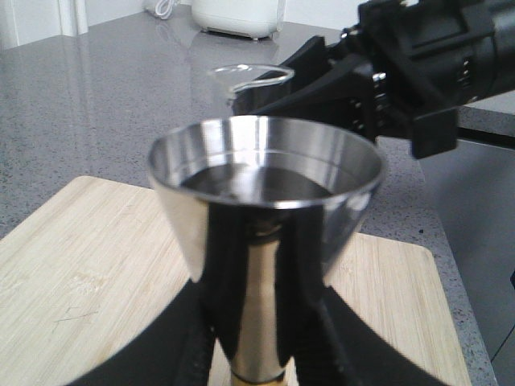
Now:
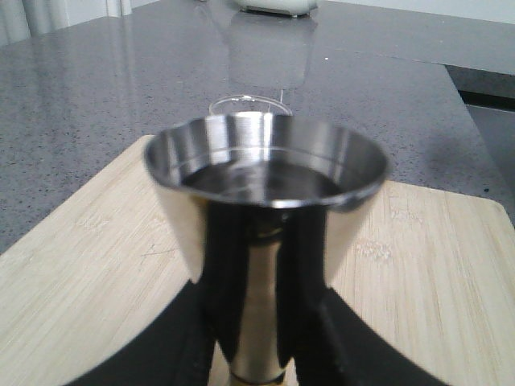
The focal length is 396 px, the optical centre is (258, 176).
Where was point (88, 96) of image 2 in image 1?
[28, 127]
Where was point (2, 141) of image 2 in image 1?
out of view
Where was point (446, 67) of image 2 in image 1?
hidden
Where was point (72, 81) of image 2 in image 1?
[13, 110]
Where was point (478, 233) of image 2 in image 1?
[404, 284]
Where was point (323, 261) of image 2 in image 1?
on the gripper
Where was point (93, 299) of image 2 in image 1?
out of view
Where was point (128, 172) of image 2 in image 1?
[54, 221]
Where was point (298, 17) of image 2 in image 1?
[259, 40]
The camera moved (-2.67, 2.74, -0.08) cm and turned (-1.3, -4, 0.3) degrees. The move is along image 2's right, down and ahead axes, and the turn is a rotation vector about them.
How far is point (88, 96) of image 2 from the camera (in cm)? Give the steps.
Same point in image 1: (28, 127)
Lens distortion: small
Without the rotation = (28, 127) rotated by (1.3, 4, -0.3) degrees = (63, 121)
Parallax in x = 63 - 88 = -25 px
Pixels from centre = 63 - 258 = -195 px
Depth = (focal length * move right - pixels from centre * move ahead) / parallax = (396 * (-2.67) - (-195) * (-0.08)) / (-25) = (-1057.32 - 15.6) / (-25) = -1072.92 / (-25) = 42.9 cm
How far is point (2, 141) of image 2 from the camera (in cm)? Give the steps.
Same point in image 1: out of view, so can't triangulate
Estimated depth ~ 33.5 cm
